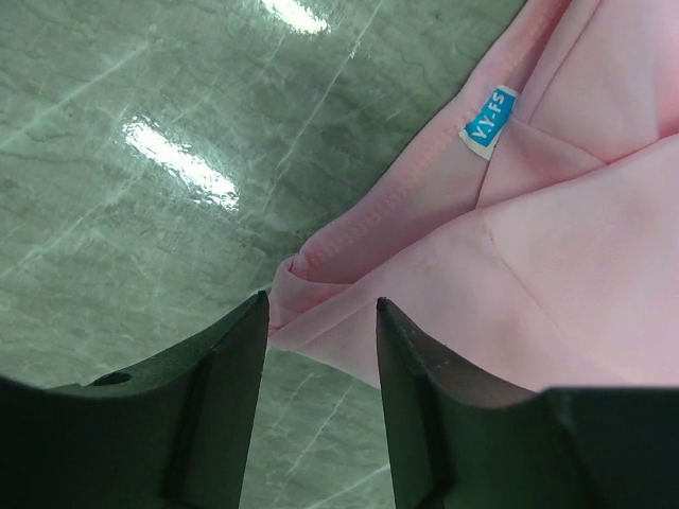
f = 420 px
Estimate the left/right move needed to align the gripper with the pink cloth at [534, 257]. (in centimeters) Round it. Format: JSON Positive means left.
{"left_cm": -9}
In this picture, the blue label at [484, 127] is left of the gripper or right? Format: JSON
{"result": "right"}
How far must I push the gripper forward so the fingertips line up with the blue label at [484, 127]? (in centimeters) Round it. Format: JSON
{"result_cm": 6}
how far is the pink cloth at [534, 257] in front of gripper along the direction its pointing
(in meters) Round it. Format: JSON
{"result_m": 0.03}
